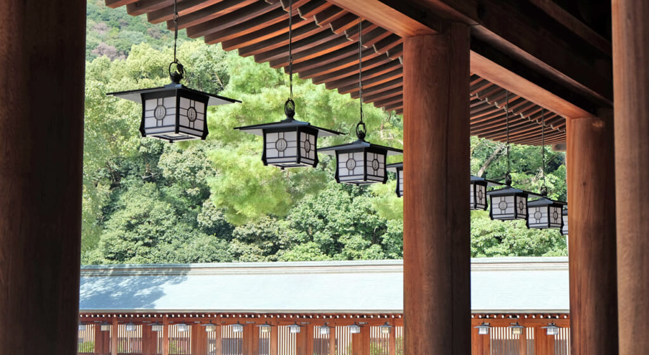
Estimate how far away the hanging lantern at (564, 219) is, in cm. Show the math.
Edges: (564, 207), (564, 235)
Physical size ≈ 40.6 cm
Size in pixels = 235 - 207 = 28 px
Focal length ≈ 680 px
Depth = focal length · physical size / size in pixels = 680 · 40.6 / 28 = 986.0 cm
